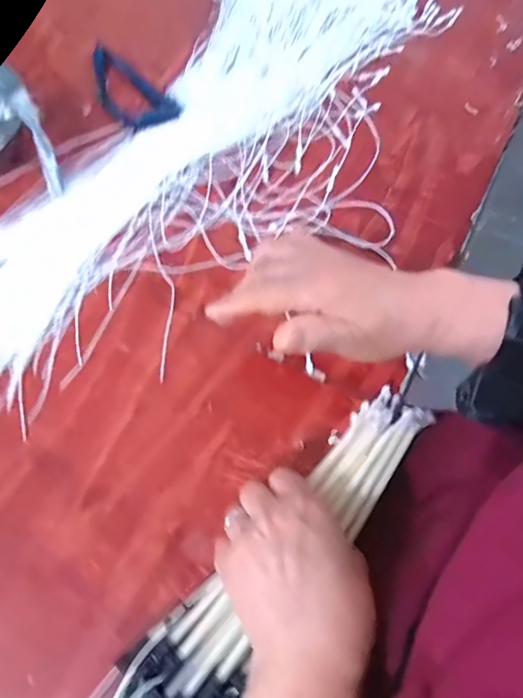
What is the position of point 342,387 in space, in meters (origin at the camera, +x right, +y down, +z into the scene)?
(0.067, 0.032, 0.384)

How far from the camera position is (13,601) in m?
0.335

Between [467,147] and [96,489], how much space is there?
475mm

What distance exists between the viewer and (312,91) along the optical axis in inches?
20.18

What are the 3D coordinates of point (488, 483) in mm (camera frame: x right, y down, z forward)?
(145, 86, 299)

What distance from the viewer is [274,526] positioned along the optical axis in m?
0.270

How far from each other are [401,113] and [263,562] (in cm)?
47.2

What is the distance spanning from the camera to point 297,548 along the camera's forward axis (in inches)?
10.13

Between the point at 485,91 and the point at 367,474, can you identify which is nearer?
the point at 367,474

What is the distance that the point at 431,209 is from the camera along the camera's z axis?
0.445 meters

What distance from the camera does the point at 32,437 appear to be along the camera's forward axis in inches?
14.92

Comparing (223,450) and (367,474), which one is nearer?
(367,474)

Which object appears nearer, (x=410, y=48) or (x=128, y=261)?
(x=128, y=261)

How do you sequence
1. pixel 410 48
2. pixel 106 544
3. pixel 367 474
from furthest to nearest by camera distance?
pixel 410 48 > pixel 106 544 > pixel 367 474

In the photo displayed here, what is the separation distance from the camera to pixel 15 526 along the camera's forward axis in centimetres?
35.2

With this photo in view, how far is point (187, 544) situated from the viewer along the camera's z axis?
0.342 metres

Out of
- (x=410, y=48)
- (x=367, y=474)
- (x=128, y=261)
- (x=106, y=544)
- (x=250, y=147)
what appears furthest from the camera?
(x=410, y=48)

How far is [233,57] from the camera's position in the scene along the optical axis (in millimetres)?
541

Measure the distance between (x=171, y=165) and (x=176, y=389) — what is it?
238 mm

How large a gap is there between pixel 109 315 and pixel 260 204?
0.180 meters

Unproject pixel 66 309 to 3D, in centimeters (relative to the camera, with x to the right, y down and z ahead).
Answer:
(-17.7, -3.6, 42.4)

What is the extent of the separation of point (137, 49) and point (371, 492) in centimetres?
56.7

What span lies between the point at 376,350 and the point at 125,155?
353 millimetres
